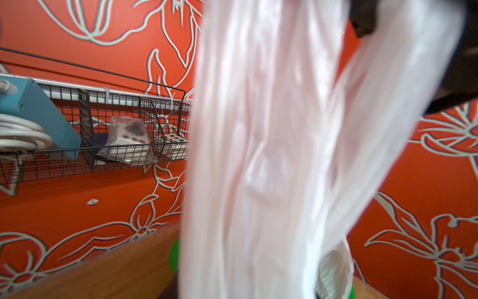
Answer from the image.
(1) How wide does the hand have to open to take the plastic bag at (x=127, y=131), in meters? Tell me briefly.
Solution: To fit around the plastic bag at (x=127, y=131), the fingers should spread 0.080 m.
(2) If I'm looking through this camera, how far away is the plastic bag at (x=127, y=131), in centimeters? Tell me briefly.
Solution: The plastic bag at (x=127, y=131) has a depth from the camera of 33.2 cm.
